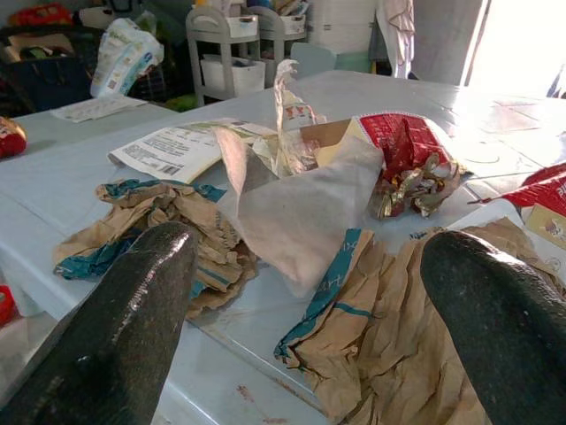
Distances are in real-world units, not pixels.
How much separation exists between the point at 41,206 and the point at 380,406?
27.4cm

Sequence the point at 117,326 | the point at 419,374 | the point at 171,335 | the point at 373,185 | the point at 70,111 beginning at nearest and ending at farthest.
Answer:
the point at 117,326
the point at 171,335
the point at 419,374
the point at 373,185
the point at 70,111

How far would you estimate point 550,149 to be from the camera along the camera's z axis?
17.48 inches

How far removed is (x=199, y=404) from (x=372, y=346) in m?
0.080

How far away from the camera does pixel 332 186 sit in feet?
0.823

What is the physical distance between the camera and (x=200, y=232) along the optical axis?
229 mm

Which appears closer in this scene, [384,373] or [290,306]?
[384,373]

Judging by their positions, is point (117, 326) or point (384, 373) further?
point (384, 373)

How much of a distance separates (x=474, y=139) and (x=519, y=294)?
45.9cm

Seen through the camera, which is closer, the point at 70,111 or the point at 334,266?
the point at 334,266

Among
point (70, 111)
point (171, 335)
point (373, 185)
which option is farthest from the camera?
point (70, 111)

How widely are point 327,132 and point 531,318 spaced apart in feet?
1.024

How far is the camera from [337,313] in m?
0.175

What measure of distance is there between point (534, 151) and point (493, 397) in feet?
1.513

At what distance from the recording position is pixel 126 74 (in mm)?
1491

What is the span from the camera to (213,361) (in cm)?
17.2

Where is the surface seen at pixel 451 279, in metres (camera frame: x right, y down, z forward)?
(0.041, 0.017, 0.087)

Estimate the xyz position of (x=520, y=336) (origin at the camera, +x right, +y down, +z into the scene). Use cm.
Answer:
(4.3, 2.3, 6.5)

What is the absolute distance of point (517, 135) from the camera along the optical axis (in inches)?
19.22

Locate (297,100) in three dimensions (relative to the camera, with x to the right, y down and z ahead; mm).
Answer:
(14, -116, 380)

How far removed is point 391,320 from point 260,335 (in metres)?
0.066

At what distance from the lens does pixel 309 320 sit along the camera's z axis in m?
0.179

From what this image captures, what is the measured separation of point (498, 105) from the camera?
2.039 ft
